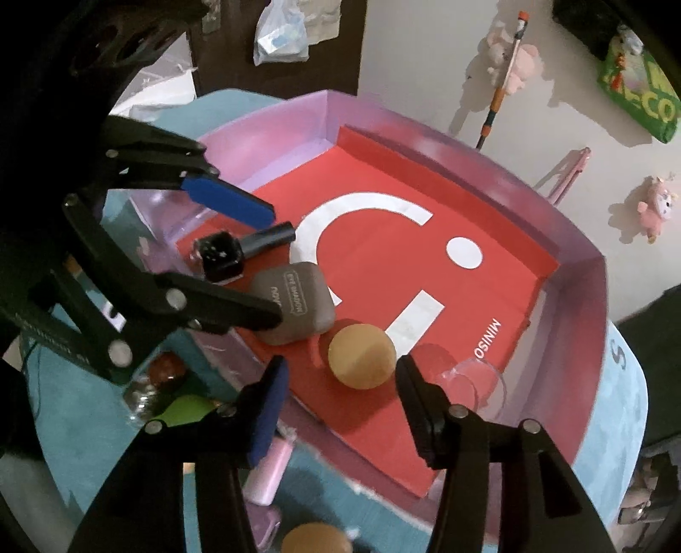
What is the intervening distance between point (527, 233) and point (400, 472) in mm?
210

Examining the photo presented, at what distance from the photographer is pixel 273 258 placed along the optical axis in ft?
0.614

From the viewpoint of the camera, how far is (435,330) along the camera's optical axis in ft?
0.547

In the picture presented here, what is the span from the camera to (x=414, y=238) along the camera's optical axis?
0.672 feet

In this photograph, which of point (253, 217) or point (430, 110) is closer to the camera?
point (253, 217)

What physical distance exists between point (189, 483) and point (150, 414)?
0.050 m

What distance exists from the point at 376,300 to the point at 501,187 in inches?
5.66

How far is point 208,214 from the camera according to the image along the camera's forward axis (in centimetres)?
20.3

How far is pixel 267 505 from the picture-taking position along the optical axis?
0.101m

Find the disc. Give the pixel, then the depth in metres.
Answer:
(362, 355), 0.140 metres

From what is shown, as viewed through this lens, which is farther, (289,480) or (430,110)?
(430,110)

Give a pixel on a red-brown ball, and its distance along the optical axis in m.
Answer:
(166, 368), 0.126 m

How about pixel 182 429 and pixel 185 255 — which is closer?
pixel 182 429

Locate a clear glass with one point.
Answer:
(473,383)

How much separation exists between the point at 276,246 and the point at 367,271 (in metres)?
0.068

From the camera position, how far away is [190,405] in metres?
0.112

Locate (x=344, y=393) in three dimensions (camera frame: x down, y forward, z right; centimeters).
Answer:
(5.7, 14.5, 0.2)

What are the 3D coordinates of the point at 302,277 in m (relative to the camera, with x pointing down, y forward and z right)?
(-0.011, 0.158, -0.023)

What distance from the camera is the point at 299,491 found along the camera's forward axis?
0.117 metres

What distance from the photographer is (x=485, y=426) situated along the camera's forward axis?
0.065 m

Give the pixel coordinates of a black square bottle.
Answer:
(219, 255)
